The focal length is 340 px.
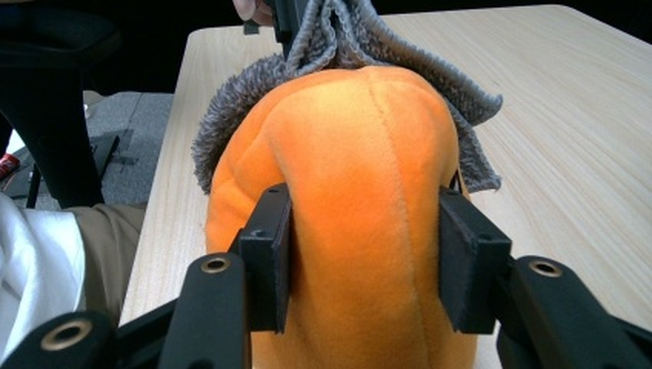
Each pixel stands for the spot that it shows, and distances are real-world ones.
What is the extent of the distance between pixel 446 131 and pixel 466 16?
20.64 inches

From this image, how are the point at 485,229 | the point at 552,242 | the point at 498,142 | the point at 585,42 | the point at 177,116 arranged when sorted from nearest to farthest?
the point at 485,229, the point at 552,242, the point at 498,142, the point at 177,116, the point at 585,42

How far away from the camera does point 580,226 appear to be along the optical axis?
0.743 feet

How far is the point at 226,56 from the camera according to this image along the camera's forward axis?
0.416m

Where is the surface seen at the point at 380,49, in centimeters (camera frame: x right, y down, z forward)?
(2.1, -5.3, 13.1)

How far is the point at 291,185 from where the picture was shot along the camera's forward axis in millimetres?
84

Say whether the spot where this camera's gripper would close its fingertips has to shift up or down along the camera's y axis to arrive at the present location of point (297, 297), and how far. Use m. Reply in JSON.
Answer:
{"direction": "down", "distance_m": 0.022}

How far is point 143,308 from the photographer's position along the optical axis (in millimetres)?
188

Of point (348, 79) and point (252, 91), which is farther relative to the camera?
point (252, 91)

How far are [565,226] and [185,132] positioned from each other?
1.020 feet

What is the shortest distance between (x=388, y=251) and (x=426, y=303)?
1.7 cm

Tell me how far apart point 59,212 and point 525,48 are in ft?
1.874

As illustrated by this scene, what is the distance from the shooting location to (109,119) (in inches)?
58.46

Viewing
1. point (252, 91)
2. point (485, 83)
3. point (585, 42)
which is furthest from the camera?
point (585, 42)

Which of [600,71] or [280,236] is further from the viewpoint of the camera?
[600,71]

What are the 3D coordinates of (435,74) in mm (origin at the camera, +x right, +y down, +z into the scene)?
(44, -44, 133)

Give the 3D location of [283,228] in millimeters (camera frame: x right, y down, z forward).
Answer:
(-9, 10, 73)

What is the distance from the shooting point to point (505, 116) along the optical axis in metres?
0.321

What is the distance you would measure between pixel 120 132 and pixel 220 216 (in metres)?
1.570

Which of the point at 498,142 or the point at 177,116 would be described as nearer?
the point at 498,142

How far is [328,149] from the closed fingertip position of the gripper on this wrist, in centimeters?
3.7

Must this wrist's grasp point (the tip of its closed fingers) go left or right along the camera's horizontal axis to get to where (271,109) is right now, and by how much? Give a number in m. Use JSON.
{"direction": "left", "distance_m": 0.024}

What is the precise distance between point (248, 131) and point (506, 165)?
240 millimetres

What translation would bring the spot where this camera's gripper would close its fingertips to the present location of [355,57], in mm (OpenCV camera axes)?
(3, -57, 19)

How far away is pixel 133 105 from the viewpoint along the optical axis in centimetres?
156.3

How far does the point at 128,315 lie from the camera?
18.5 centimetres

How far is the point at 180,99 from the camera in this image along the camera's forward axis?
345 mm
